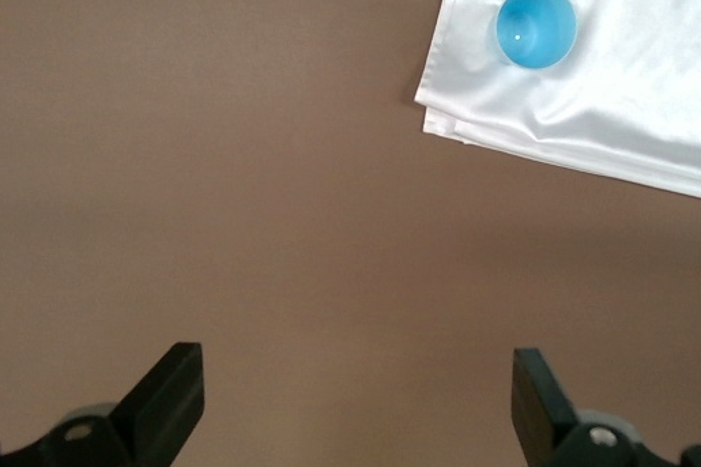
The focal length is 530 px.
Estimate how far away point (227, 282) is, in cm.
61.2
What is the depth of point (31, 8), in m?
0.575
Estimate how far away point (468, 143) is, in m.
0.576
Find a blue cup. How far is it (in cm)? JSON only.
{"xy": [538, 29], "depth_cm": 49.3}
